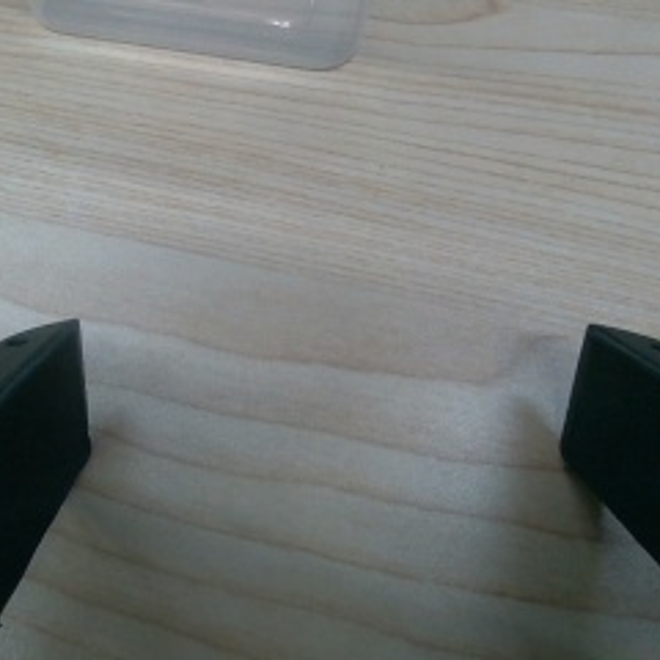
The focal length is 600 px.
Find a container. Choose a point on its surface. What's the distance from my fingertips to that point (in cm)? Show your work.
Where the fingertips would meet: pixel (312, 364), depth: about 11.2 cm
Container: pixel (292, 34), depth: about 14.9 cm
Forward = object depth - fingertip depth = 14.9 - 11.2 = 3.7 cm
Right of the fingertips: about -0.2 cm
Down from the fingertips: about -8.0 cm
Straight-line distance = sqrt(forward^2 + right^2 + down^2) = sqrt(3.7^2 + (-0.2)^2 + (-8.0)^2) = 8.8 cm
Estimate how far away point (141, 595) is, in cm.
9.0
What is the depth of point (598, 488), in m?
0.092
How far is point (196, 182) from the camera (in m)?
0.128
